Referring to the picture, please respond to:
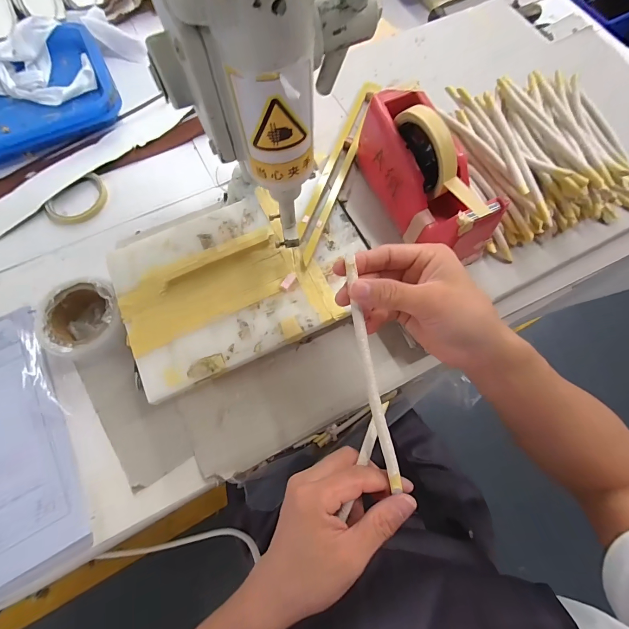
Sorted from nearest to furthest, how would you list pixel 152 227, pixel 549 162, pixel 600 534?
pixel 600 534 < pixel 549 162 < pixel 152 227

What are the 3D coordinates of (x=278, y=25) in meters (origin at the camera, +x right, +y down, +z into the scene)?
(-0.018, -0.145, 0.169)

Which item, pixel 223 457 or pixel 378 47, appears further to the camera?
pixel 378 47

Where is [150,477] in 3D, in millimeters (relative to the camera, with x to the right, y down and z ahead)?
(-189, 187, 387)

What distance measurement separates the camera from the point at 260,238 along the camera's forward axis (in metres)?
0.415

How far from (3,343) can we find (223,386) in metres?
0.297

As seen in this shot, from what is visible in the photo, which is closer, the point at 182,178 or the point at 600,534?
the point at 600,534

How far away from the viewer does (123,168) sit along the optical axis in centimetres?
52.2

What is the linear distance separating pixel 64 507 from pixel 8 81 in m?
0.646

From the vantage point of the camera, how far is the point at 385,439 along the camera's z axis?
0.260 m

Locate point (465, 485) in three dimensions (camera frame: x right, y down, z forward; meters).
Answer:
(0.237, 0.270, 0.531)

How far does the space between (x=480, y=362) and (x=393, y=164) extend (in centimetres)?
23.2

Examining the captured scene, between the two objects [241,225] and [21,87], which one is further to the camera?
[21,87]

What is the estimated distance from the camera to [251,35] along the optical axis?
0.170 metres

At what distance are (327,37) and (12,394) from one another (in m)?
0.506

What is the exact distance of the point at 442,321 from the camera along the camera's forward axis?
249mm

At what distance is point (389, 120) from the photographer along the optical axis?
364 millimetres

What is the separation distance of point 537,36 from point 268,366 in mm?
655

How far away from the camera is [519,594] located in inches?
10.17

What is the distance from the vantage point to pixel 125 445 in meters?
0.398

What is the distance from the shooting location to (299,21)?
175 mm

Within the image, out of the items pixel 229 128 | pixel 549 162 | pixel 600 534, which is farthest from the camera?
pixel 549 162

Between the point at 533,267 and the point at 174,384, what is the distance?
0.439 meters
